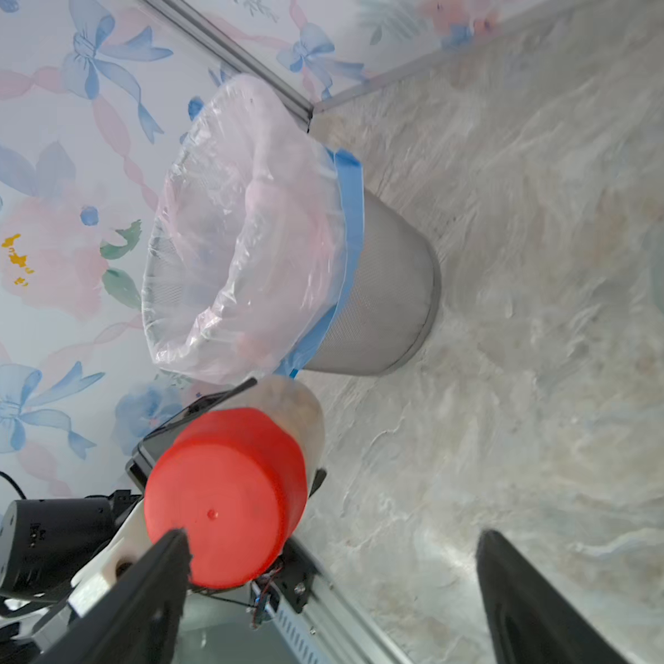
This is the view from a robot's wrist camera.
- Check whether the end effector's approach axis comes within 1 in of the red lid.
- No.
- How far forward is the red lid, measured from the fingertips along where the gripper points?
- 1.9 in.
